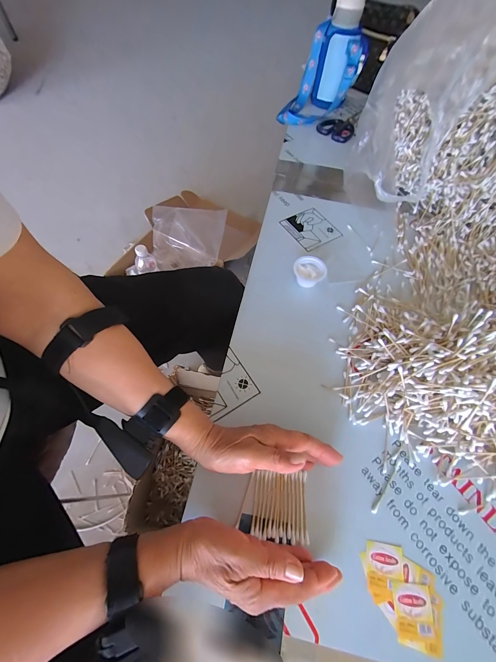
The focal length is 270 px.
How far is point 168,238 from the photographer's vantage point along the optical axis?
3.321ft

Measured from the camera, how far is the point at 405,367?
34.8 cm

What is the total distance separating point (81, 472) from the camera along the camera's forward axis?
2.291ft

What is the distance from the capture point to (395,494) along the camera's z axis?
32.7 centimetres

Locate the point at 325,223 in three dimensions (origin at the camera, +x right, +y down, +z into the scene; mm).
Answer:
(155, -214, 541)

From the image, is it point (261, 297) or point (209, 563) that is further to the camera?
point (261, 297)

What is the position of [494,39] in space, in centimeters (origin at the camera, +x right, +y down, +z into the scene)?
(36.6, -43.2, 40.3)

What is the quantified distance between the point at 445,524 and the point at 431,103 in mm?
638

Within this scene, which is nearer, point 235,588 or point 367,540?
point 235,588

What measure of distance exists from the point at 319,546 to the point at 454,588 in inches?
5.75

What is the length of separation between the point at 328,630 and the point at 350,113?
1.03 m

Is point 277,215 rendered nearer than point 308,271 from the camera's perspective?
No

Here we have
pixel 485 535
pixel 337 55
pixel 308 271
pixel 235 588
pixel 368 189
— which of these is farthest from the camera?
pixel 337 55

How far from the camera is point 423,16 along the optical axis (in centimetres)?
42.4

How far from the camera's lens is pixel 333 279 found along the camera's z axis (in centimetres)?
47.4

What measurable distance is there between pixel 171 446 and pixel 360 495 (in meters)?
0.52

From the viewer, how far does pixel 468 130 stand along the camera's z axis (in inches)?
17.77

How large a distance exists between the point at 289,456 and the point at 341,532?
128mm

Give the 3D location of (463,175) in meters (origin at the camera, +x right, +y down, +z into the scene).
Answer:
(0.372, -0.268, 0.467)

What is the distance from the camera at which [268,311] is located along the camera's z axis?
17.76 inches

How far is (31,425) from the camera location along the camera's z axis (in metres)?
0.34

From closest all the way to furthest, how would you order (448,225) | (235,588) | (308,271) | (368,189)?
(235,588) < (308,271) < (448,225) < (368,189)

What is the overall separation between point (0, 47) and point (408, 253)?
2.18 meters
